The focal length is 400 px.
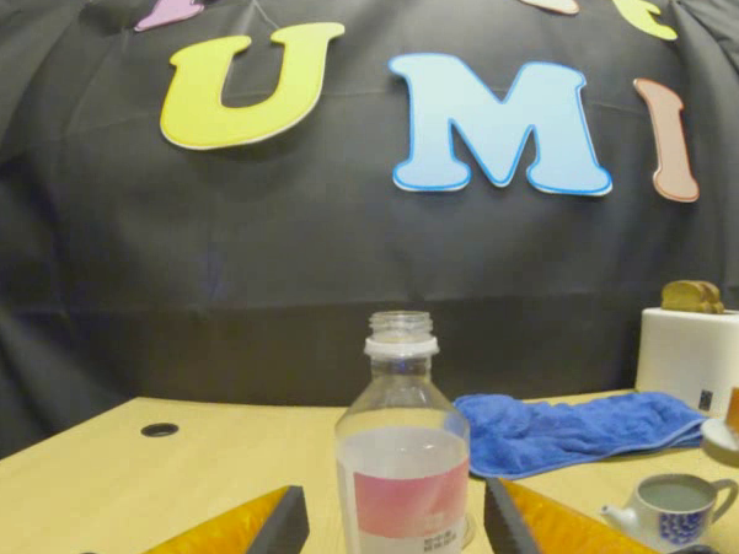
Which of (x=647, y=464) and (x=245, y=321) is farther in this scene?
(x=245, y=321)

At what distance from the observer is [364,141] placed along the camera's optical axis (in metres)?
0.607

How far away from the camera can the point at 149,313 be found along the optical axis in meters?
0.609

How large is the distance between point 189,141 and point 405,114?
0.378m

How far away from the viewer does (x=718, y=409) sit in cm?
34.9

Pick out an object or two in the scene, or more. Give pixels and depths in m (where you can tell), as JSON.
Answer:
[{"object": "water bottle", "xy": [402, 482]}, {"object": "teapot", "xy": [669, 506]}, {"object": "tabletop", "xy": [89, 482], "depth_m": 0.297}]

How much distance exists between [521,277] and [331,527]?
1.596ft

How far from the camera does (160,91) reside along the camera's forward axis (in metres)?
0.629

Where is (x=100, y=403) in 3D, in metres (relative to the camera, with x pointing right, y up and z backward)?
(-0.540, -0.265, -0.608)

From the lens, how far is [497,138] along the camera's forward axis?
599mm

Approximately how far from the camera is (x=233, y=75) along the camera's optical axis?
24.59 inches

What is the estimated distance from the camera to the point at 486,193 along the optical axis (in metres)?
0.596

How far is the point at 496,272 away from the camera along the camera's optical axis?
1.936ft

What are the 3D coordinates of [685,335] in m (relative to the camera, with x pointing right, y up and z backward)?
(0.459, -0.084, -0.431)

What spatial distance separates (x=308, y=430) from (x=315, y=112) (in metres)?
0.571

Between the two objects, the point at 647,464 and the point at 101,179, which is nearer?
the point at 647,464

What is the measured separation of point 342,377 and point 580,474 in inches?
15.22
